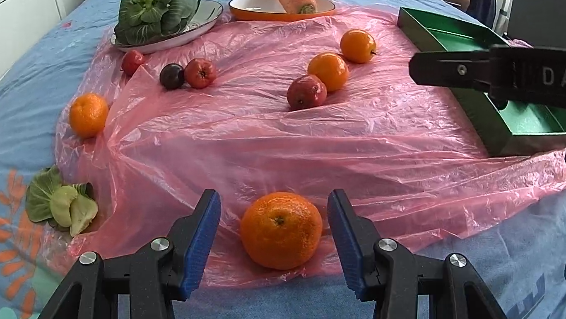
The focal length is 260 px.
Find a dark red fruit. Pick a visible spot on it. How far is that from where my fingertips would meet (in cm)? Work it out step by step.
Where the fingertips would meet: pixel (271, 196), depth ≈ 13.1 cm
Dark red fruit: pixel (308, 91), depth ≈ 20.1 cm
Ahead = object depth - fingertip depth = 20.1 - 13.1 = 7.0 cm
Right of the fingertips ≈ 3.0 cm
Down from the fingertips ≈ -6.5 cm
Straight-line distance = sqrt(ahead^2 + right^2 + down^2) = sqrt(7.0^2 + 3.0^2 + (-6.5)^2) = 10.0 cm
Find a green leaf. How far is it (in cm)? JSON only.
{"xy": [62, 198], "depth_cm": 14.2}
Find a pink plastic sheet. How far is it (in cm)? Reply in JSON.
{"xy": [414, 168], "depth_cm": 15.7}
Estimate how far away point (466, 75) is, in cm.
9.0
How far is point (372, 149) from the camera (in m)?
0.17
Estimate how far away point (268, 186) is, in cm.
15.0
